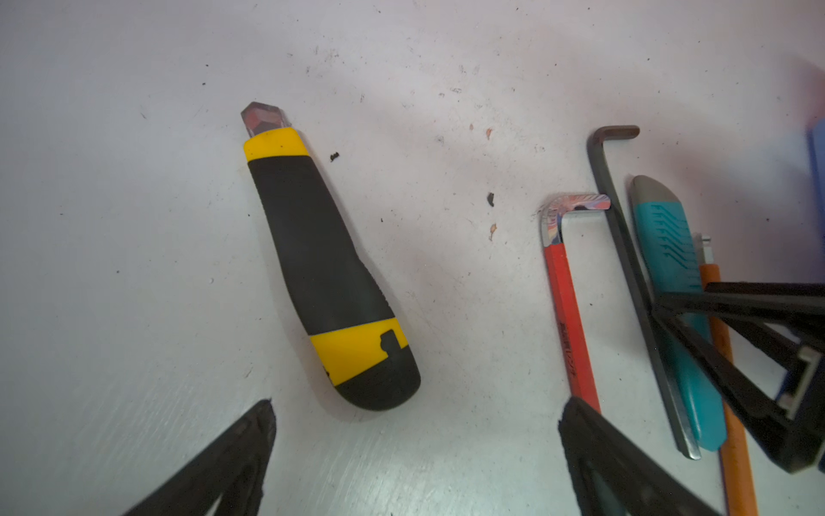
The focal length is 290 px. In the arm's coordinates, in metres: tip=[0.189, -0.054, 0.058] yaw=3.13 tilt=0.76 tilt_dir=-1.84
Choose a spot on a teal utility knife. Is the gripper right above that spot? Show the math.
Teal utility knife: pixel (669, 250)
Where the gripper would land: (393, 398)
Error right in the image ≈ 0.177 m
Error up in the image ≈ 0.072 m
Image right, in the arm's axes = (cos(yaw), sin(yaw)) = (cos(3.13), sin(3.13)) = (-1.000, 0.012)
Image up, in the arm's axes = (-sin(yaw), cos(yaw)) = (-0.012, -1.000)
Move = error right × image right + error up × image up = 0.177 × (-1.000, 0.012) + 0.072 × (-0.012, -1.000) = (-0.178, -0.070) m
New position = tip + move = (0.189, -0.054) + (-0.178, -0.070) = (0.011, -0.124) m
Length of the move = √((-0.178)² + (-0.070)²) = 0.191 m
Lined up (within 0.02 m)? 0.191 ≥ 0.02, so no
